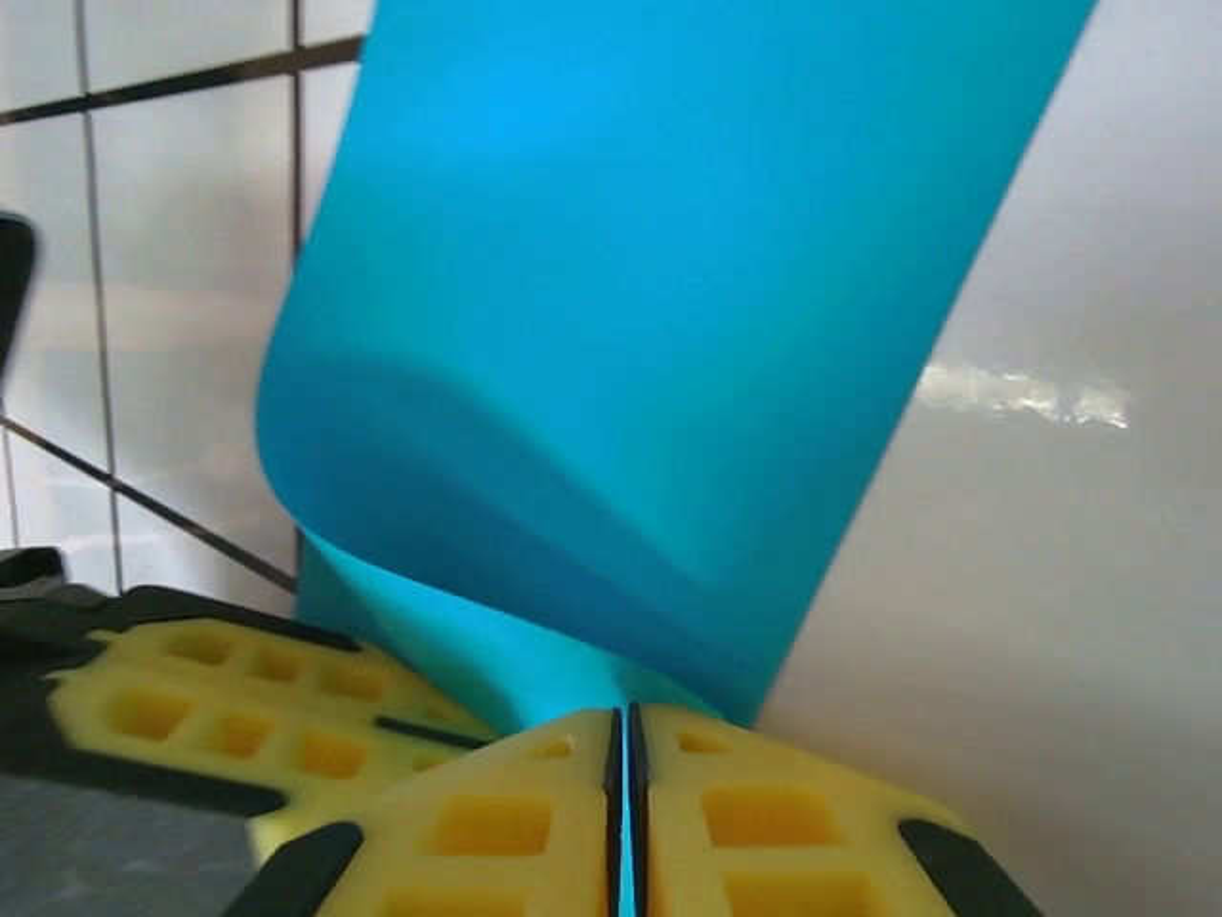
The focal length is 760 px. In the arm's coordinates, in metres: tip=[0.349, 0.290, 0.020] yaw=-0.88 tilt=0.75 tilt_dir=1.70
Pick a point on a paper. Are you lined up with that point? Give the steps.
Paper: at (669, 287)
Going straight down, the gripper lands at: (666, 721)
Gap right in the image ≈ 0.003 m
Gap up in the image ≈ 0.056 m
Image right, in the arm's axes = (cos(yaw), sin(yaw)) = (cos(-0.88), sin(-0.88)) = (0.637, -0.771)
Image up, in the arm's axes = (-sin(yaw), cos(yaw)) = (0.771, 0.637)
Move = gap right · image right + gap up · image up = 0.003 · (0.637, -0.771) + 0.056 · (0.771, 0.637) = (0.045, 0.033) m
Goal = tip + move = (0.349, 0.290) + (0.045, 0.033) = (0.394, 0.323) m
Length of the move = √(0.045² + 0.033²) = 0.056 m
Lined up (within 0.02 m)? 0.056 ≥ 0.02, so no
